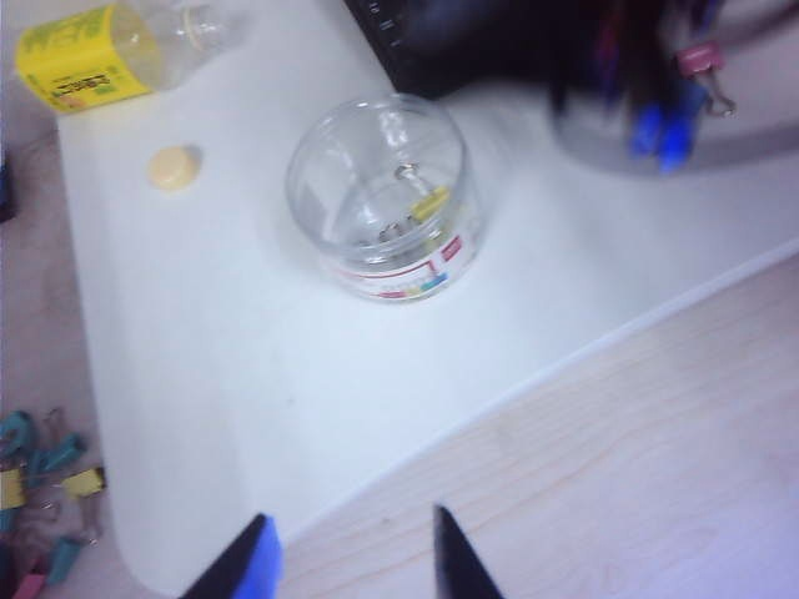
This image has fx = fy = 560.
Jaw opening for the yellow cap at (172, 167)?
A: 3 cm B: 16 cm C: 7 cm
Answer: A: 3 cm
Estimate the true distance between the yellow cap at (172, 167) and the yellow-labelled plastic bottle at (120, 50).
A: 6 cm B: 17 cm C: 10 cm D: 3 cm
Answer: C: 10 cm
